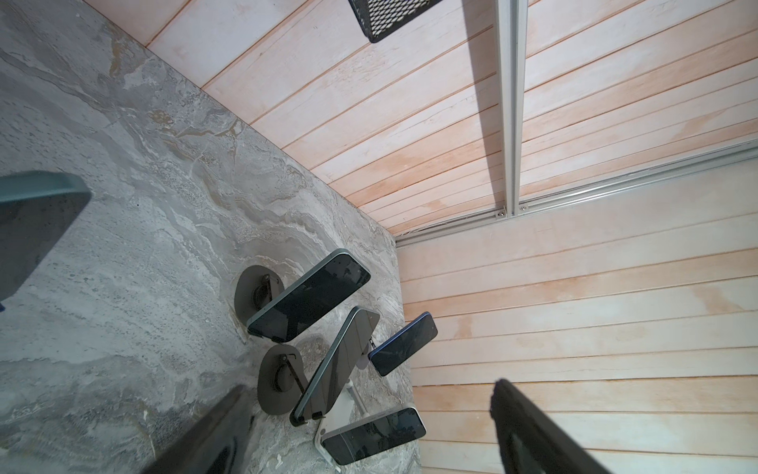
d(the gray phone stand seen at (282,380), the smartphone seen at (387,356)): 22.8 centimetres
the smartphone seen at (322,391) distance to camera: 33.0 centimetres
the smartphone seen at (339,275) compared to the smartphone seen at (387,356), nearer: the smartphone seen at (339,275)
